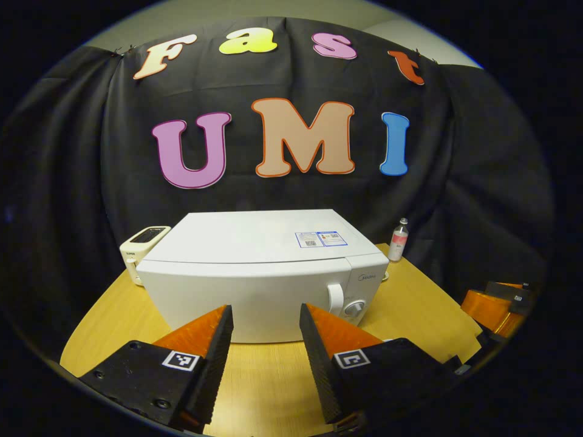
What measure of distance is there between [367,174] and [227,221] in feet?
1.72

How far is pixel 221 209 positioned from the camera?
26.05 inches

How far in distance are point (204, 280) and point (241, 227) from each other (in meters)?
0.17

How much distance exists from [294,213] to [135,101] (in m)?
0.84

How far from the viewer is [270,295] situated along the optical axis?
0.862 ft

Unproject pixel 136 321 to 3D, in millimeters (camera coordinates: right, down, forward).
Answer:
(-390, 311, 311)

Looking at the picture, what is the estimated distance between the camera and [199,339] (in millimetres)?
83

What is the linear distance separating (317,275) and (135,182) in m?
0.76

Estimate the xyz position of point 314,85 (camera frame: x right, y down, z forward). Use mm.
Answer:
(105, -538, 539)

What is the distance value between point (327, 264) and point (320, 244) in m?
0.06

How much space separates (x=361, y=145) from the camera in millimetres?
621

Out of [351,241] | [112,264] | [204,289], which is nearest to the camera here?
[204,289]

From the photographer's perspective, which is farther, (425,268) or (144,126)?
(425,268)

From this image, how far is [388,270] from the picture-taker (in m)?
0.60

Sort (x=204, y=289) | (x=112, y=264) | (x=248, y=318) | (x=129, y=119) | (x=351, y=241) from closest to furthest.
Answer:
(x=204, y=289) → (x=248, y=318) → (x=351, y=241) → (x=129, y=119) → (x=112, y=264)

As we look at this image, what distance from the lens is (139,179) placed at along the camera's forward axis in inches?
22.56

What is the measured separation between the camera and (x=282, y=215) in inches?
18.26

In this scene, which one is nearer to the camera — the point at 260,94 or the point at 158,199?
the point at 260,94

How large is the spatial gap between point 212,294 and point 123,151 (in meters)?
0.75

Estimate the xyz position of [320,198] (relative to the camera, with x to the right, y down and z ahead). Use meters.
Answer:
(0.104, -0.078, 0.670)

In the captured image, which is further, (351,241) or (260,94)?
(260,94)

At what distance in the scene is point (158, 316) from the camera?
35.8 cm

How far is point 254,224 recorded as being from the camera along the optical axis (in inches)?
15.88
